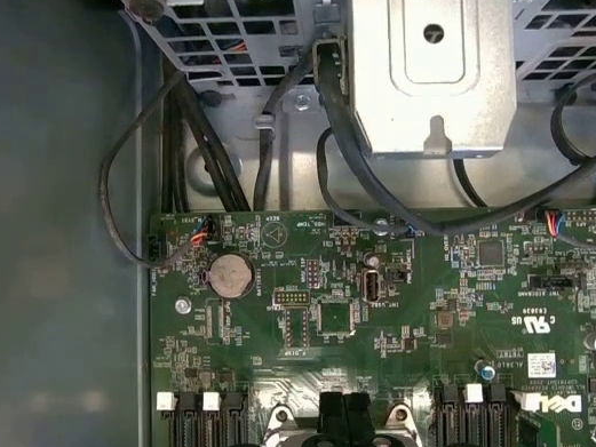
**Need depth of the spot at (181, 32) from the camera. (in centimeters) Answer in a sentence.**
The distance between the lens and the spot at (181, 32) is 17.2 centimeters.

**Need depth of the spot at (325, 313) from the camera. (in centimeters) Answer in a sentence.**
The distance between the lens and the spot at (325, 313) is 21.3 centimeters.

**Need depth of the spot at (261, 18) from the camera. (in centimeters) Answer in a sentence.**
The distance between the lens and the spot at (261, 18) is 16.2 centimeters.

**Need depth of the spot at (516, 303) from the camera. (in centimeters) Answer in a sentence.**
The distance between the lens and the spot at (516, 303) is 20.7 centimeters.

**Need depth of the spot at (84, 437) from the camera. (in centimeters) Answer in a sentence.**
The distance between the lens and the spot at (84, 437) is 16.3 centimeters.

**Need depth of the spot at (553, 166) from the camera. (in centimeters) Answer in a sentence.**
The distance between the lens and the spot at (553, 166) is 22.3 centimeters.

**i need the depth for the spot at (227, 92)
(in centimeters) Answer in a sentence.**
The distance between the lens and the spot at (227, 92) is 23.4 centimeters.

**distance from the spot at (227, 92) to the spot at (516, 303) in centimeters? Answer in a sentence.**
From the spot at (227, 92) to the spot at (516, 303) it is 17.5 centimeters.

